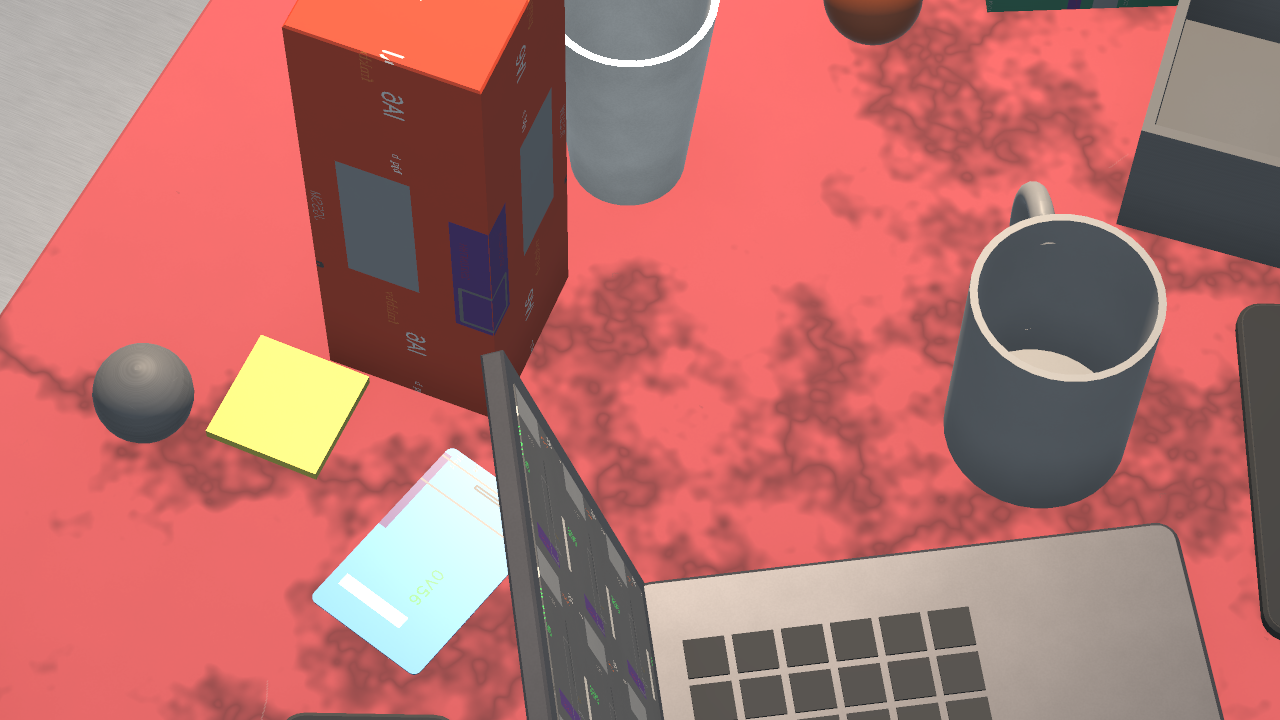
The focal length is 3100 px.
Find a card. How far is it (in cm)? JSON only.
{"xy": [423, 565], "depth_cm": 121.1}
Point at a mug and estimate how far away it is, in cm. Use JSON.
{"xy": [1054, 323], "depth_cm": 124.1}
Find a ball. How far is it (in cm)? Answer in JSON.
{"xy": [143, 393], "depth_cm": 120.7}
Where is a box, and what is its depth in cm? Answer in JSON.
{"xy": [433, 181], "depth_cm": 110.8}
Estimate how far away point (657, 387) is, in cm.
125.4
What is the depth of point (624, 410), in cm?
124.8
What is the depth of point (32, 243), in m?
2.323
